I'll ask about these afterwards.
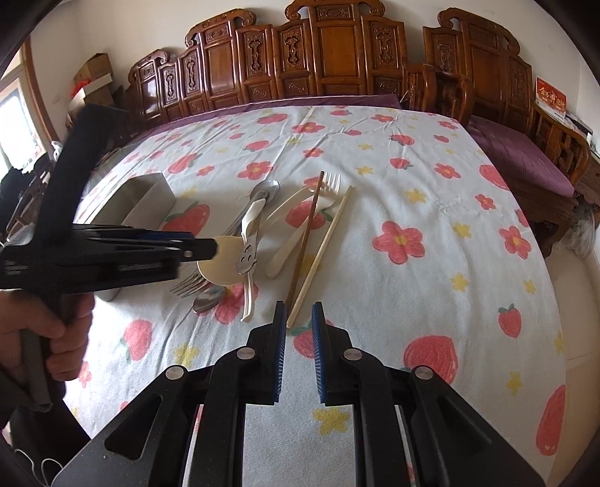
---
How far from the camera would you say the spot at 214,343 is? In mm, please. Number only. 181
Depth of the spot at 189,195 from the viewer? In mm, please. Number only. 336
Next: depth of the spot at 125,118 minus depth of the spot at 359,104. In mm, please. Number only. 474
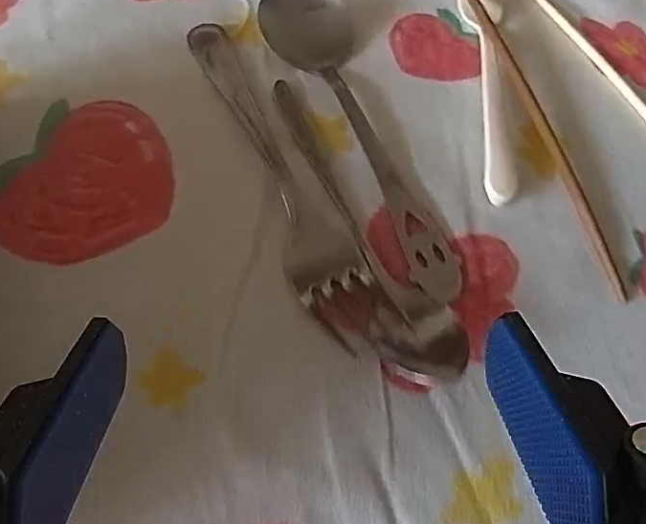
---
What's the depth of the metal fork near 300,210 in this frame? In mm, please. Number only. 213
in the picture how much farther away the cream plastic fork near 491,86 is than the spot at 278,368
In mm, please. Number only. 54
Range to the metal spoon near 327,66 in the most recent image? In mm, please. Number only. 248
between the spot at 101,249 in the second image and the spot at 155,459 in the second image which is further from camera spot at 101,249 in the second image
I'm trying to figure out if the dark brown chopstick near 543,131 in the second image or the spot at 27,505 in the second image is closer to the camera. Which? spot at 27,505 in the second image
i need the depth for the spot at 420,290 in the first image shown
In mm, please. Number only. 184
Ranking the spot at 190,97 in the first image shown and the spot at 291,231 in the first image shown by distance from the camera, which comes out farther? spot at 190,97 in the first image shown
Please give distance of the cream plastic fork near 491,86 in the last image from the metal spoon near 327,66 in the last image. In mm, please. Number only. 73
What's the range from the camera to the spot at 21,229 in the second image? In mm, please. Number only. 203
